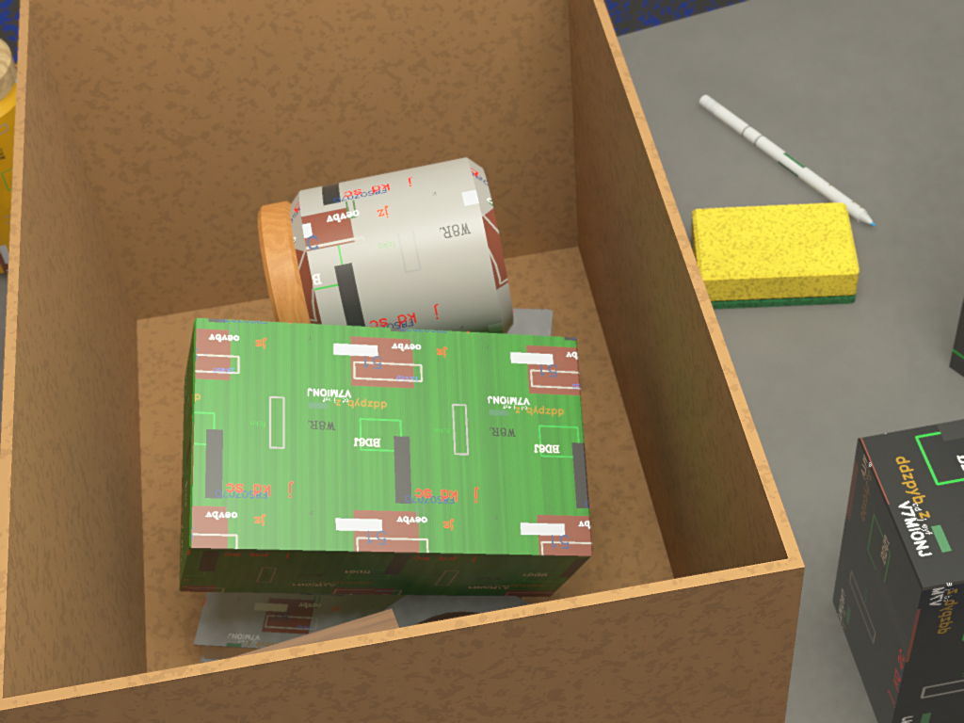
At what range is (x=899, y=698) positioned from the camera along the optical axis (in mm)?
691

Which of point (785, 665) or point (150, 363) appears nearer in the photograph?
point (785, 665)

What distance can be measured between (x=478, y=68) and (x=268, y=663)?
40.3 cm

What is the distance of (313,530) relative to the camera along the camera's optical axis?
2.158ft

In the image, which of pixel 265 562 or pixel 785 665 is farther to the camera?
pixel 265 562

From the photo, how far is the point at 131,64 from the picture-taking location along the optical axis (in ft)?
2.61

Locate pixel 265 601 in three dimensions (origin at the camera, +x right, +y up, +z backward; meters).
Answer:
(-0.101, -0.112, -0.772)

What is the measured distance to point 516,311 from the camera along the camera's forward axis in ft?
2.90

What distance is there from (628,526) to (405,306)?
173mm

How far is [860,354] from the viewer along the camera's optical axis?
0.87 metres

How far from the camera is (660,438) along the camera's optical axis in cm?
75.3

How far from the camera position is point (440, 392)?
69.4 centimetres

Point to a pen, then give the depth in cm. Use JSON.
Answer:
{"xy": [784, 159], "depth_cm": 96.7}

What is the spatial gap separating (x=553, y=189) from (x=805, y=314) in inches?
6.02

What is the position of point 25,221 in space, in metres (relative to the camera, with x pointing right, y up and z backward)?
(-0.186, 0.057, -0.671)

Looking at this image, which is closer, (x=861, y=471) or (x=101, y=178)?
(x=861, y=471)

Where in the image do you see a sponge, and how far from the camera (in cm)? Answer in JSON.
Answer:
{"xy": [776, 255], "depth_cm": 88.8}

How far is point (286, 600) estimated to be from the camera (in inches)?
30.39

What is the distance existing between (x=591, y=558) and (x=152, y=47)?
32.4cm
